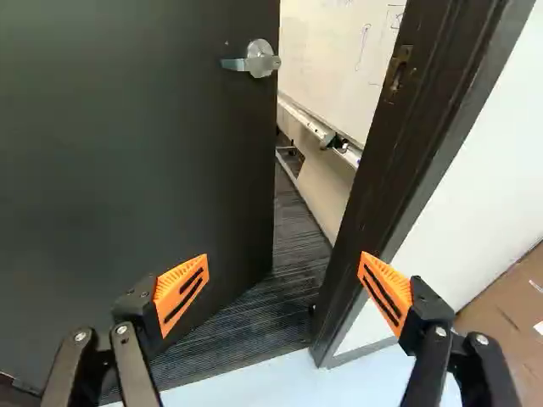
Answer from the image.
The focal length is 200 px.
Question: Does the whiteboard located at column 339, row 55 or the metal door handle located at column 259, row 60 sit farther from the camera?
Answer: the whiteboard

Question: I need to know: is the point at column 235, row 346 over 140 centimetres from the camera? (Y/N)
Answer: N

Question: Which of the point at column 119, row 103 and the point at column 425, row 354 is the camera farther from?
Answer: the point at column 119, row 103

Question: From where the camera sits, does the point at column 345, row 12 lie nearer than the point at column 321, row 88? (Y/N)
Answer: Y

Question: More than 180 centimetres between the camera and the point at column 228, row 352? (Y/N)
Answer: N

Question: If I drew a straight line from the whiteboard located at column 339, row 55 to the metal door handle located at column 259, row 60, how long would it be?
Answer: 66.6 centimetres

